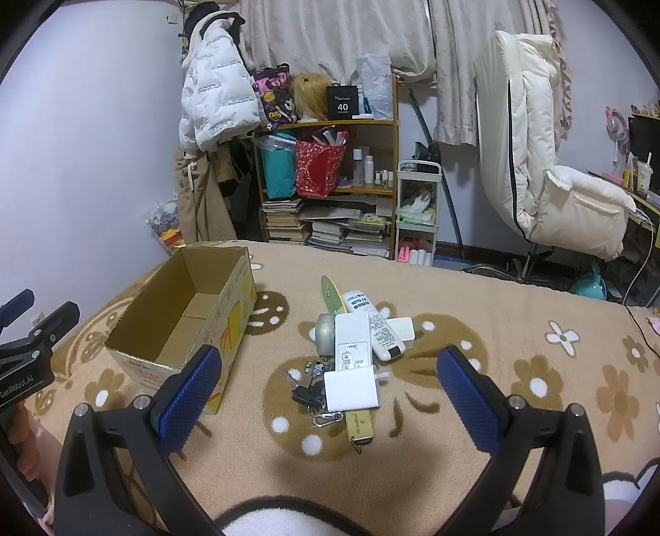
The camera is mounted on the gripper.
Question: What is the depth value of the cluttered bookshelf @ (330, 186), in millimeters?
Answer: approximately 1096 millimeters

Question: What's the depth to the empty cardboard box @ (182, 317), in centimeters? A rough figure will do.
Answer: approximately 42 centimeters

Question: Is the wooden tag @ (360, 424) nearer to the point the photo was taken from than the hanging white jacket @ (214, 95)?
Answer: yes

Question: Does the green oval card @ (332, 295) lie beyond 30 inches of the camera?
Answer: no

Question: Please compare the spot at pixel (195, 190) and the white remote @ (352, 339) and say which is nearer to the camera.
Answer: the white remote @ (352, 339)

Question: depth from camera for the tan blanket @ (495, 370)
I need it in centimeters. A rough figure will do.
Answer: approximately 29 centimeters

